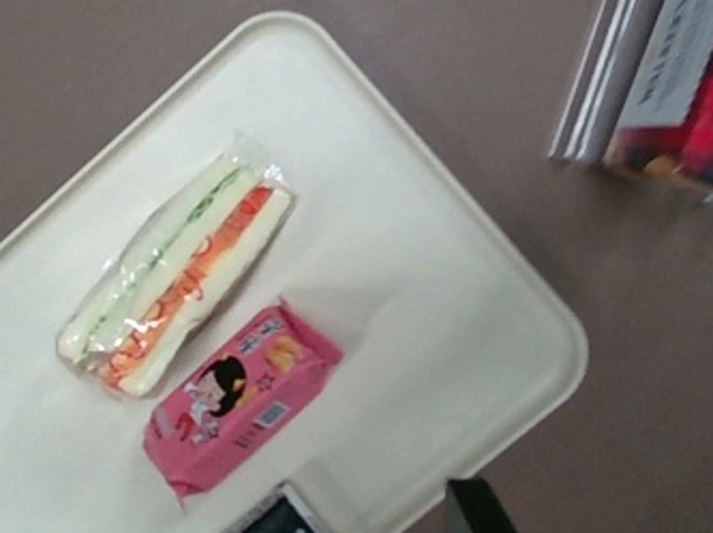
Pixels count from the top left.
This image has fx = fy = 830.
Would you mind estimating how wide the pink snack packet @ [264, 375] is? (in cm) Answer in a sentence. The pink snack packet @ [264, 375] has a width of 5.2 centimeters.
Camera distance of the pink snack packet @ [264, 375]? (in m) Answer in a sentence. The camera sees the pink snack packet @ [264, 375] at a depth of 0.416 meters.
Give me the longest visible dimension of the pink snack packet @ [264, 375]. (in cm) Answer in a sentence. Measured end to end, the pink snack packet @ [264, 375] is approximately 10.7 centimeters.
